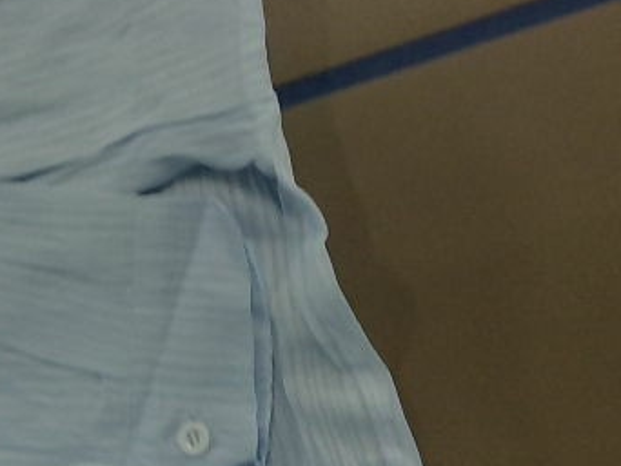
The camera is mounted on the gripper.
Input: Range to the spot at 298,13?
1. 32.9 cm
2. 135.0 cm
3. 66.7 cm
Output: 1
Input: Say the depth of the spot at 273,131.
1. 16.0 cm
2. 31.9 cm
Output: 2
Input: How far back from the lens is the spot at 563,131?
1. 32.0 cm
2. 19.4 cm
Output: 1
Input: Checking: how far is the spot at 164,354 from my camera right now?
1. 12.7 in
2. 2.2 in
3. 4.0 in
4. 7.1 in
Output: 1
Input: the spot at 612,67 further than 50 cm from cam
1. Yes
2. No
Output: 2
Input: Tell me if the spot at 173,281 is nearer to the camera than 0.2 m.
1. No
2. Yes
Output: 1
